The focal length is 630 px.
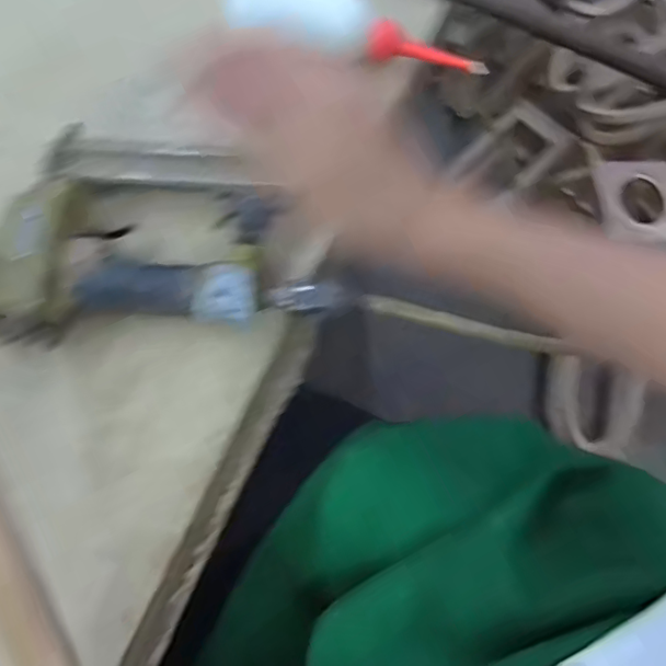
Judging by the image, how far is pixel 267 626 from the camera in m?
0.562

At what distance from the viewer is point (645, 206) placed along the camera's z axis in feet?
3.483

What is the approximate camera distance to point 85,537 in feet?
1.324

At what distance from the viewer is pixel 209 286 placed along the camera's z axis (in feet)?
1.294

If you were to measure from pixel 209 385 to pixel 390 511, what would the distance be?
17.9cm

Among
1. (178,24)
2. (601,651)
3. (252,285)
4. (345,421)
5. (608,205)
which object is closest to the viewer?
(601,651)

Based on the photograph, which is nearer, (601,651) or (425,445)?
(601,651)

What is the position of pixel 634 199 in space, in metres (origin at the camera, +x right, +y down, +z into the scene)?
(0.533, -0.235, 1.065)

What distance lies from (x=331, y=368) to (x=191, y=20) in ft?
2.093

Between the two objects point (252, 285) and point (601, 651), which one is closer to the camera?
point (601, 651)

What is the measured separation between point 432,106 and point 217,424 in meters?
0.919

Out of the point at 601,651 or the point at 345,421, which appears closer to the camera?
the point at 601,651

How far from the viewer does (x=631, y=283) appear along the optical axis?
313 mm

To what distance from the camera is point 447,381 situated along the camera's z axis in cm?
101.5

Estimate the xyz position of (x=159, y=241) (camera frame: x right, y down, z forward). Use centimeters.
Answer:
(-11.7, -6.3, 43.4)

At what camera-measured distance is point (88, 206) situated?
0.445m

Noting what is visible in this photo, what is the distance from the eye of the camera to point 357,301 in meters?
0.400

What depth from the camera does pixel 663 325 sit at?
1.004ft

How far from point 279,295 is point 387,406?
26.23 inches

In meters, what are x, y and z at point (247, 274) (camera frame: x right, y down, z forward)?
(-0.052, -0.037, 0.393)

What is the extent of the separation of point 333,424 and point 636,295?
1.099 ft

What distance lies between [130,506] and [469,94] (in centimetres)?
97.4

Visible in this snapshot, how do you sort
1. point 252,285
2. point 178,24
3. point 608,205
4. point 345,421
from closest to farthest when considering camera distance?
point 252,285 < point 178,24 < point 345,421 < point 608,205
